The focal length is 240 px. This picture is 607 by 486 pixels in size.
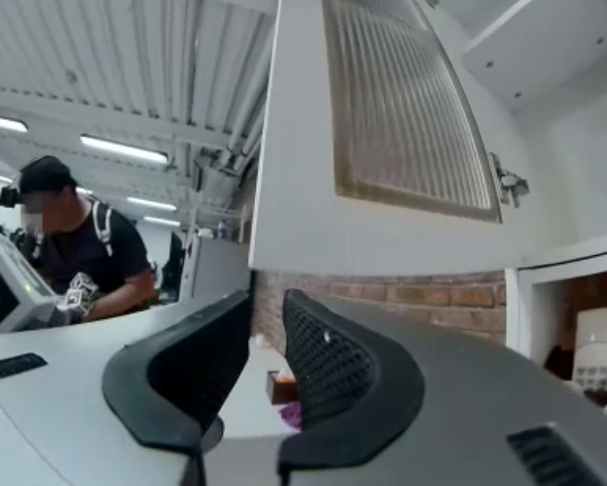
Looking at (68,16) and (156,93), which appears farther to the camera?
(156,93)

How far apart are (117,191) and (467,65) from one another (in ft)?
15.498

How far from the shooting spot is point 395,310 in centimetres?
79.5

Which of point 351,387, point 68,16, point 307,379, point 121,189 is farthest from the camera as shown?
point 121,189

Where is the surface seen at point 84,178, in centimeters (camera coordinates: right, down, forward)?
(-390.8, -92.3, 309.5)

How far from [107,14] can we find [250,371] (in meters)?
2.662

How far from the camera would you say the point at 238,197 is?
3.417 meters

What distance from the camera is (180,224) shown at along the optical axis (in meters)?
4.009

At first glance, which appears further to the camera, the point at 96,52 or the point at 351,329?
the point at 96,52

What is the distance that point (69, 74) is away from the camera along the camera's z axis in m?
1.365

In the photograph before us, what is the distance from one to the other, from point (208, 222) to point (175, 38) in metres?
1.981

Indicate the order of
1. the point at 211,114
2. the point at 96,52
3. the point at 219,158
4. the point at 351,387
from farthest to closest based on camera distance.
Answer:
the point at 219,158 → the point at 211,114 → the point at 96,52 → the point at 351,387

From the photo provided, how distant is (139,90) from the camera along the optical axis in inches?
70.91

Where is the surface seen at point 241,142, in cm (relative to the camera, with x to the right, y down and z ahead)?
(-64.8, -105.1, 229.8)

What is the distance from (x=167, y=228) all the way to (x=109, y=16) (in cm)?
355.8

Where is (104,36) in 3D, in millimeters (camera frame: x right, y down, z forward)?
(-1659, -1641, 1066)

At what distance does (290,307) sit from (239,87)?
2377 mm

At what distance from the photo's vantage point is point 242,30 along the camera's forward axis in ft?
4.097

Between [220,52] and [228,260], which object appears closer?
[220,52]

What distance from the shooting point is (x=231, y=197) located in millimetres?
3631

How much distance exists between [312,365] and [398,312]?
2.521 ft

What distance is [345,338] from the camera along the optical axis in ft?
0.264

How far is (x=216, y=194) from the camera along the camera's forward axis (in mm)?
3553
